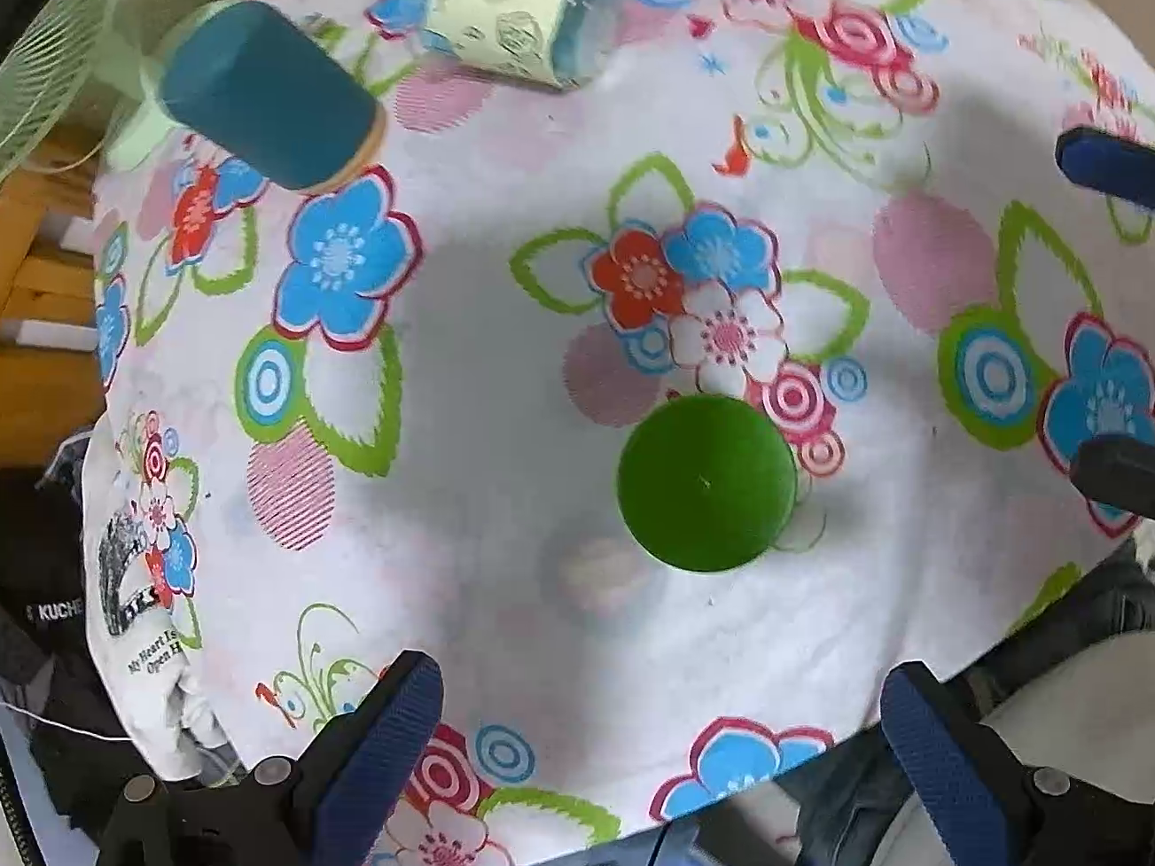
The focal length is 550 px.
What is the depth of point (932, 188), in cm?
17.3
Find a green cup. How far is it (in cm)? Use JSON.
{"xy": [704, 467], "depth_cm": 14.5}
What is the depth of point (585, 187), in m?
0.185
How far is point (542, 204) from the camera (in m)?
0.187
